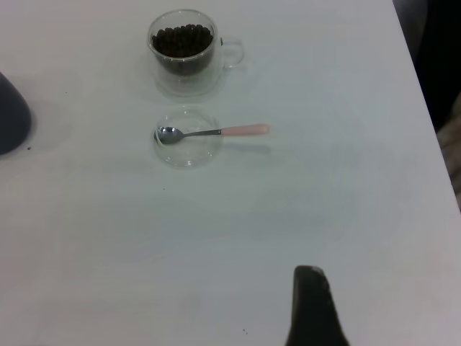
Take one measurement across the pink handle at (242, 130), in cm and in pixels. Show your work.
Actual size ~ 5.9 cm
Endpoints: (221, 132), (269, 128)
Size in pixels = sqrt((269 - 221)**2 + (132 - 128)**2) = 48 px
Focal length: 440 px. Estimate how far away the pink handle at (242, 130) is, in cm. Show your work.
Depth = focal length * actual size / size in pixels = 440 * 5.9 / 48 = 54.1 cm
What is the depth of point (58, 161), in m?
0.547
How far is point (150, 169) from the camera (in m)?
0.538
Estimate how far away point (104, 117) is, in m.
0.578
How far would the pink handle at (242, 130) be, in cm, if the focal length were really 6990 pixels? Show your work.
Depth = focal length * actual size / size in pixels = 6990 * 5.9 / 48 = 859.2 cm
